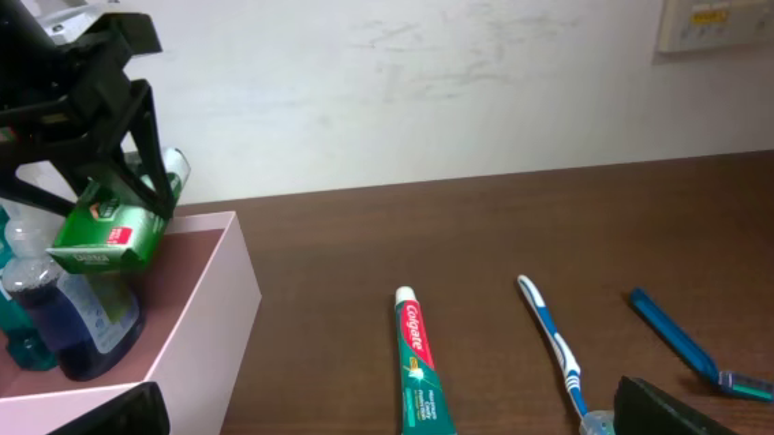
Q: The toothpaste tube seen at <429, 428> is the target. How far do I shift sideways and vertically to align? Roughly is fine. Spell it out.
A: thirty-one millimetres to the right, then one hundred forty-five millimetres down
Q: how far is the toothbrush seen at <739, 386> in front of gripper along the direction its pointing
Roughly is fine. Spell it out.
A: one hundred forty-two millimetres
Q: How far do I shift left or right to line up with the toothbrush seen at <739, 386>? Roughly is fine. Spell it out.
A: two hundred twenty-four millimetres to the right
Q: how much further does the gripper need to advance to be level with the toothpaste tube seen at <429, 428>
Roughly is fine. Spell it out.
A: one hundred twenty-eight millimetres
